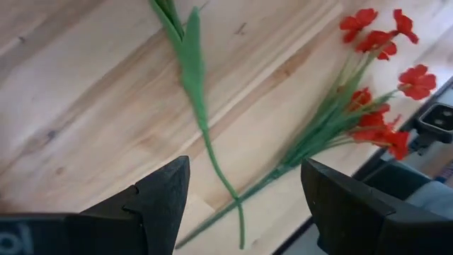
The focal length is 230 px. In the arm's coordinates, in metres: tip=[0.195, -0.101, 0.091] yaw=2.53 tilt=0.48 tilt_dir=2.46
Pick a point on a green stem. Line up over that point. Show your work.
Green stem: pixel (205, 131)
Spot straight below the gripper: (185, 113)
Error right in the image ≈ 0.017 m
Error up in the image ≈ -0.020 m
Image right, in the arm's axes = (cos(yaw), sin(yaw)) = (cos(2.53), sin(2.53)) = (-0.819, 0.574)
Image up, in the arm's axes = (-sin(yaw), cos(yaw)) = (-0.574, -0.819)
Move = error right × image right + error up × image up = 0.017 × (-0.819, 0.574) + (-0.020) × (-0.574, -0.819) = (-0.002, 0.026) m
Target = tip + move = (0.195, -0.101) + (-0.002, 0.026) = (0.193, -0.075) m
Distance to move = √((-0.002)² + 0.026²) = 0.026 m
Lined up before moving (within 0.02 m)? 0.026 ≥ 0.02, so no
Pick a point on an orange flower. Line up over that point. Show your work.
Orange flower: pixel (417, 85)
Spot straight below the gripper: (185, 113)
Error right in the image ≈ 0.232 m
Error up in the image ≈ 0.012 m
Image right, in the arm's axes = (cos(yaw), sin(yaw)) = (cos(2.53), sin(2.53)) = (-0.819, 0.574)
Image up, in the arm's axes = (-sin(yaw), cos(yaw)) = (-0.574, -0.819)
Move = error right × image right + error up × image up = 0.232 × (-0.819, 0.574) + 0.012 × (-0.574, -0.819) = (-0.197, 0.123) m
Target = tip + move = (0.195, -0.101) + (-0.197, 0.123) = (-0.002, 0.022) m
Distance to move = √((-0.197)² + 0.123²) = 0.232 m
Lined up before moving (within 0.02 m)? 0.232 ≥ 0.02, so no
